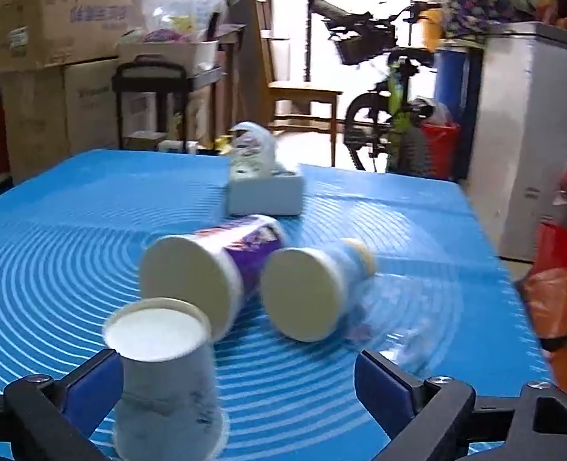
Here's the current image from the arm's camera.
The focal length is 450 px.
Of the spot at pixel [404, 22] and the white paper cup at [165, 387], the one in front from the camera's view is the white paper cup at [165, 387].
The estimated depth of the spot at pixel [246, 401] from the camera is 0.3 m.
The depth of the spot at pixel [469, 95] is 2.0 m.
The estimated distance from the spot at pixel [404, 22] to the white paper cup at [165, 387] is 1.6 m.
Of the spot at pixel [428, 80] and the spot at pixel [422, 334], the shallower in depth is the spot at pixel [422, 334].
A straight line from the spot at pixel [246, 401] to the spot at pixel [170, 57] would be 0.9 m long.
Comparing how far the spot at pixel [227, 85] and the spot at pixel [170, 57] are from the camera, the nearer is the spot at pixel [170, 57].
